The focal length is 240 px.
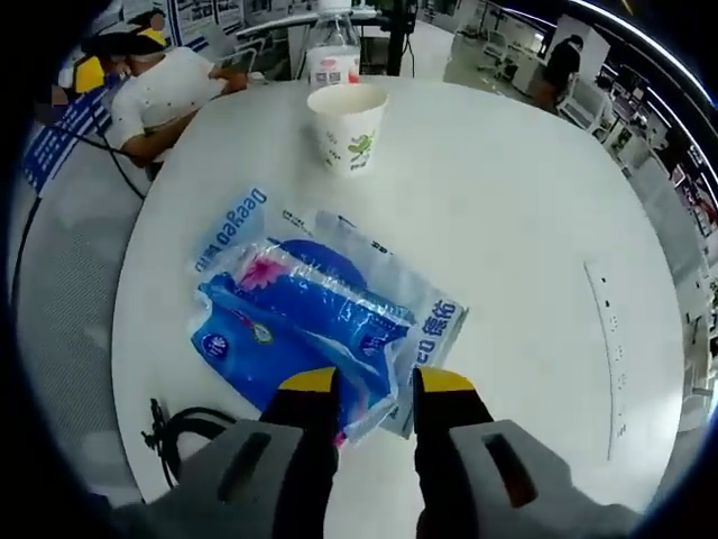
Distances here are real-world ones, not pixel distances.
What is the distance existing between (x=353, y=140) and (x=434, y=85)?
36.1cm

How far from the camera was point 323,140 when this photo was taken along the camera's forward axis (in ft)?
0.618

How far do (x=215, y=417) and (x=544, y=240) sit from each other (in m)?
0.367

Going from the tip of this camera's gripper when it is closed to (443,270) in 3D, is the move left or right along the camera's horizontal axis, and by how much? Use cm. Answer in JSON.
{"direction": "right", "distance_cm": 5.2}

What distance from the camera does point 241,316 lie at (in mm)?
138

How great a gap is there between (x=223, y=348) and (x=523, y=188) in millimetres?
364

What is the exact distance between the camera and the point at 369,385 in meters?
0.123

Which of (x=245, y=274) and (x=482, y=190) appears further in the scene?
(x=482, y=190)

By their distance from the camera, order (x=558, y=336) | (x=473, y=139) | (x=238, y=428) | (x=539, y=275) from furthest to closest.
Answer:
(x=473, y=139), (x=539, y=275), (x=558, y=336), (x=238, y=428)

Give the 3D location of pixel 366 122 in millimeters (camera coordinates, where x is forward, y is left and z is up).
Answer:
(171, 3, 115)

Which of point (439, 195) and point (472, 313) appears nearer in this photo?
point (472, 313)

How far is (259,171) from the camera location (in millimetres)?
233

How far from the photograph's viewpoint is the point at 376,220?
0.212 meters

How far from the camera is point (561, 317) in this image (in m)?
0.182

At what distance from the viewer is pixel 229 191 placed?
21.9cm

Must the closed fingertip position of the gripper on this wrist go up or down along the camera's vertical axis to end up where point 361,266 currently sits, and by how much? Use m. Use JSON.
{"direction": "up", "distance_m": 0.053}

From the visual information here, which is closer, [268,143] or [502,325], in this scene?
[502,325]

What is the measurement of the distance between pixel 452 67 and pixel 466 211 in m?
3.900

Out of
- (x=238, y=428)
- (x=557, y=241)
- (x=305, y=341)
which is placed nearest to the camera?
(x=238, y=428)

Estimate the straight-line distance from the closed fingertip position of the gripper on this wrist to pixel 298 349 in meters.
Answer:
0.055

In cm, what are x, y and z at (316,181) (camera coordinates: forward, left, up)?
(22.9, 5.4, 8.4)

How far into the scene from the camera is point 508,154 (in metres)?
0.289

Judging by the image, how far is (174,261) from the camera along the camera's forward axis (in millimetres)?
179

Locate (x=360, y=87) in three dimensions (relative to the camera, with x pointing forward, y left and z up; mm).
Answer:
(185, 9, 172)

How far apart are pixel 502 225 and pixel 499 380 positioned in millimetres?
156

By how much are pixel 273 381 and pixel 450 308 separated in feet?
0.432

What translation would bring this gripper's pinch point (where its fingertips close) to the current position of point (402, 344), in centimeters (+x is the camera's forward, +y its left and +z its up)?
(2.3, -1.0, 0.2)
